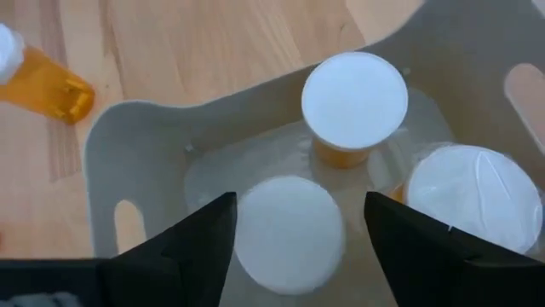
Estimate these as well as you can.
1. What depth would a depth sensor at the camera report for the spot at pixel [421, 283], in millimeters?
71 mm.
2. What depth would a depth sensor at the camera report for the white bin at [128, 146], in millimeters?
136 mm.
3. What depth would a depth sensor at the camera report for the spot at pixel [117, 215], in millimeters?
196 mm.
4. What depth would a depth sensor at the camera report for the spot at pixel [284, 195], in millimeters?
102 mm.
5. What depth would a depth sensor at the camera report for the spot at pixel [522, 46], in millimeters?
111 mm.
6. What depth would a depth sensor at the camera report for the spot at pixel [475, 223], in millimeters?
98 mm.
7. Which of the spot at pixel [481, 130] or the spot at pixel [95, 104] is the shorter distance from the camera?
The spot at pixel [481, 130].
